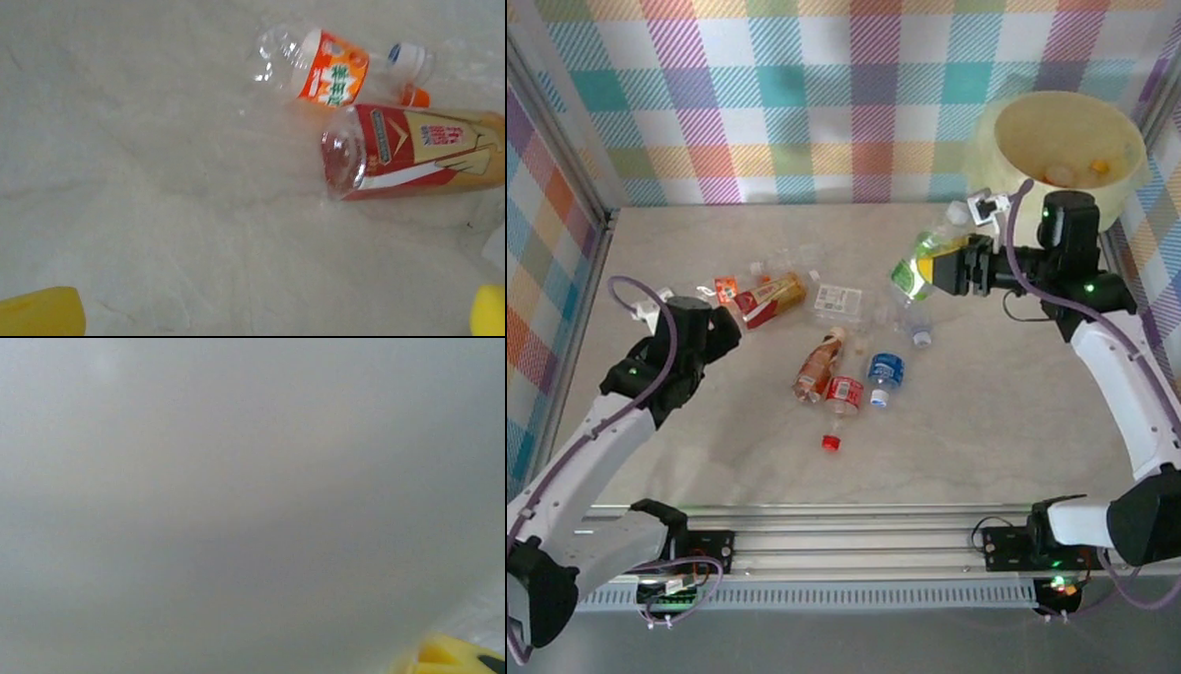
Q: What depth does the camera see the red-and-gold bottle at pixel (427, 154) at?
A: around 25.9 cm
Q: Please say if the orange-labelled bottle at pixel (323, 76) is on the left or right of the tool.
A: right
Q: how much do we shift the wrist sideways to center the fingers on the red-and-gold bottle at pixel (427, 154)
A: 10.3 cm right
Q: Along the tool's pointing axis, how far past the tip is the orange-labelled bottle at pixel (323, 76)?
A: around 21.3 cm
